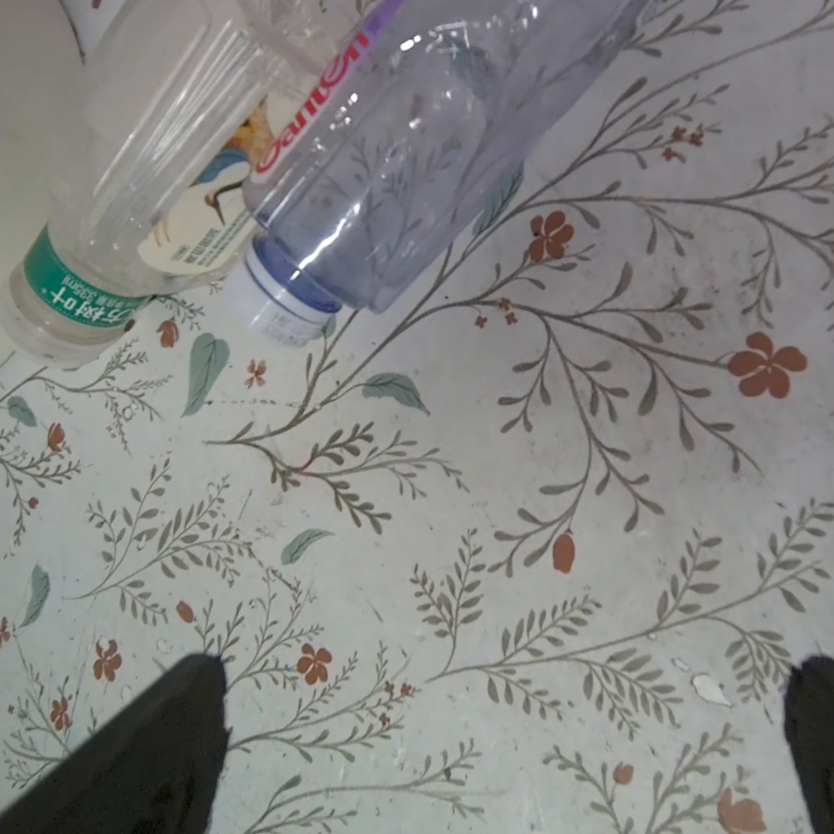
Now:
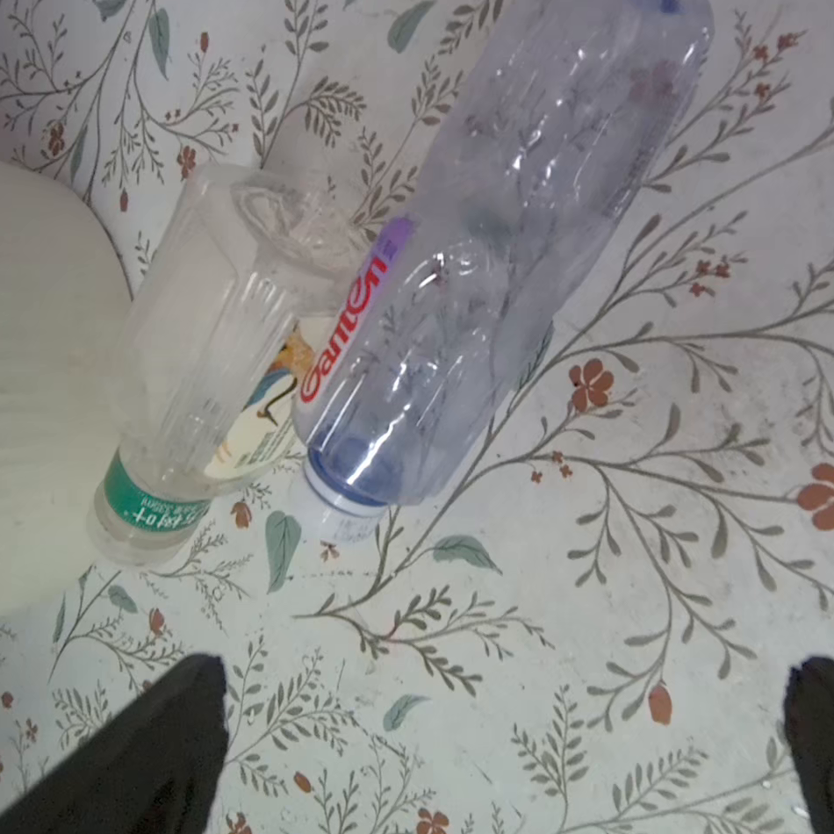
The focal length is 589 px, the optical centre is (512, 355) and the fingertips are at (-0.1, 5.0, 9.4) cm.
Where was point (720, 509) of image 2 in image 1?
[654, 368]
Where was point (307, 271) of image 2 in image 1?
[288, 54]
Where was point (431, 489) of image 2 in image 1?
[374, 301]
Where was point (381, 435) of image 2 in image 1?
[333, 218]
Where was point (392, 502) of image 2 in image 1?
[340, 307]
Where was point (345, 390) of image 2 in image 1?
[304, 164]
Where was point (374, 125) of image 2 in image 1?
out of view
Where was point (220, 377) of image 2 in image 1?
[173, 139]
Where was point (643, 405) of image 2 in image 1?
[597, 261]
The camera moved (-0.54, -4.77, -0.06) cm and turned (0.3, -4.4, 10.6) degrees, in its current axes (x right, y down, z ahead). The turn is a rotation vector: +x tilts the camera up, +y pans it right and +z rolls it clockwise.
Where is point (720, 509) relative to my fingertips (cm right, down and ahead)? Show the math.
Match in image 1: (654, 368)
Lens distortion: small
With the camera's turn undone = (654, 368) rotated by (-0.3, 4.4, -10.6) degrees = (703, 340)
Disparity in y = 340 − 509 = -169 px
Pixels from centre = 340 − 355 = -15 px
Depth = (focal length × move down − pixels from centre × move ahead) ÷ disparity = (589 × (-4.77) − (-15) × (-0.06)) ÷ (-169) = (-2809.53 − 0.9) ÷ (-169) = -2810.43 ÷ (-169) = 16.6 cm
Right of the camera ≈ 5.9 cm
Down from the camera ≈ 4.1 cm
From the fingertips = (right, down, depth) − fingertips = (5.9, 4.1, 16.6) − (-0.1, 5.0, 9.4) = (6.0, -0.9, 7.2) cm
Between the fingers? no
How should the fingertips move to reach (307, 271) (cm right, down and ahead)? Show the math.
Match in image 1: (288, 54)
Lens distortion: small
With the camera's turn undone = (288, 54) rotated by (-0.3, 4.4, -10.6) degrees = (290, 107)
Disparity in y = 107 − 271 = -164 px
Pixels from centre = 107 − 355 = -248 px
Depth = (focal length × move down − pixels from centre × move ahead) ÷ disparity = (589 × (-4.77) − (-248) × (-0.06)) ÷ (-164) = (-2809.53 − 14.88) ÷ (-164) = -2824.41 ÷ (-164) = 17.2 cm
Right of the camera ≈ -6.0 cm
Down from the camera ≈ -2.3 cm
From the fingertips = (right, down, depth) − fingertips = (-6.0, -2.3, 17.2) − (-0.1, 5.0, 9.4) = (-5.9, -7.3, 7.8) cm
Between the fingers? no
